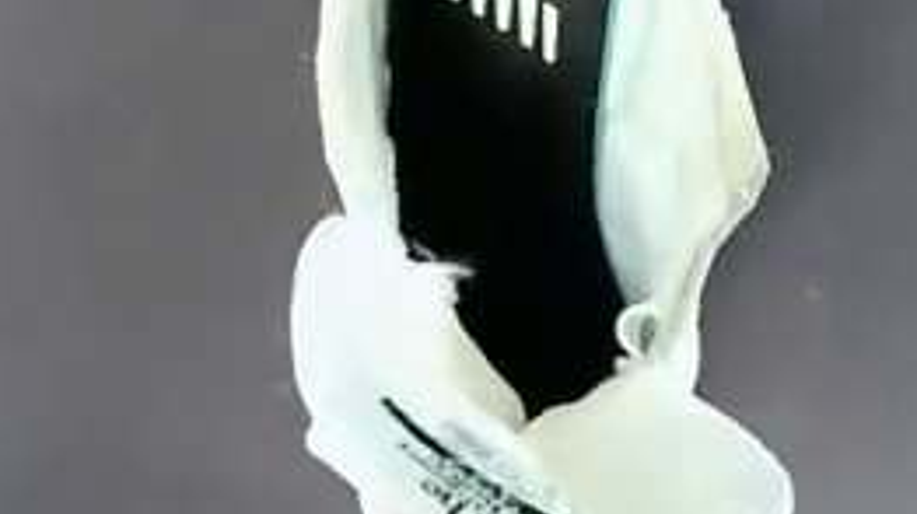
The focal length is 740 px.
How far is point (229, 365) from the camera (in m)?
0.245
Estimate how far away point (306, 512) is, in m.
0.263
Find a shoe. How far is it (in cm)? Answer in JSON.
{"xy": [544, 148], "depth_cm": 19.3}
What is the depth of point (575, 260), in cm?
20.3
